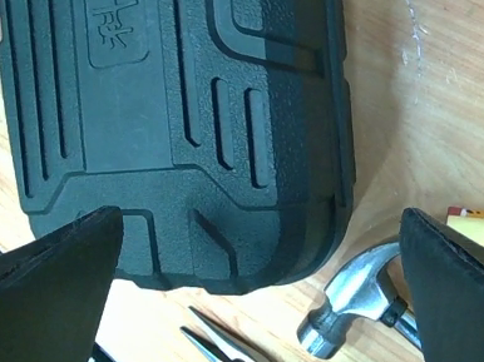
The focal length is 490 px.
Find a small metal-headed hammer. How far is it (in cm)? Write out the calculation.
Pixel: (360, 291)
Endpoints: (306, 318), (399, 296)
Span in pixels = sqrt((399 - 306)^2 + (318 - 296)^2) = 96 px
Real span: about 4.2 cm
Distance = focal length * real span / span in pixels = 490 * 4.2 / 96 = 21.4 cm
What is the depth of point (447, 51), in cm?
19.1
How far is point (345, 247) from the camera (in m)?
0.216
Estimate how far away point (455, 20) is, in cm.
18.9
